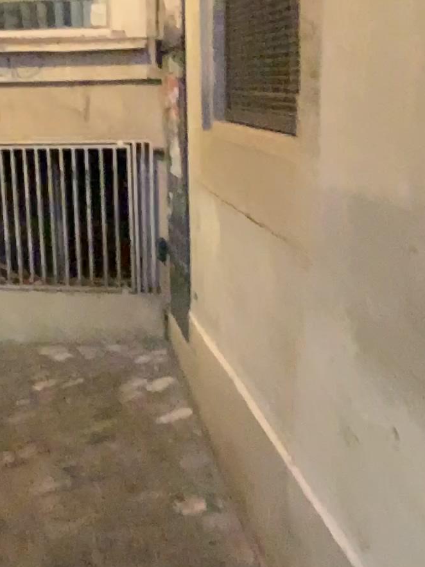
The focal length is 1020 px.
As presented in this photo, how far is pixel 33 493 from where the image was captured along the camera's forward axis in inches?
108

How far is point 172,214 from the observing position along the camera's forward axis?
3559 millimetres

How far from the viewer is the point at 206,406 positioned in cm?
284

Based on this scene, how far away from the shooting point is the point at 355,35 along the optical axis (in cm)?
151

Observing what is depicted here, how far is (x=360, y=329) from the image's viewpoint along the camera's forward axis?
1.56 metres

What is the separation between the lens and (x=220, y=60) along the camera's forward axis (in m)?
2.73

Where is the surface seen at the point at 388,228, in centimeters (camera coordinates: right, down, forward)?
(24, -7, 140)

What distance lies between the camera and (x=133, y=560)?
2.34 metres

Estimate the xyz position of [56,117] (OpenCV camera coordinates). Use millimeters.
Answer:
(-614, -651, 4032)

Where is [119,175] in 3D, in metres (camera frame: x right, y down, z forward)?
(-0.37, -0.43, 4.08)

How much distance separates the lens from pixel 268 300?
7.08 ft

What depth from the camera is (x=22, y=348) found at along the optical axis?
406cm
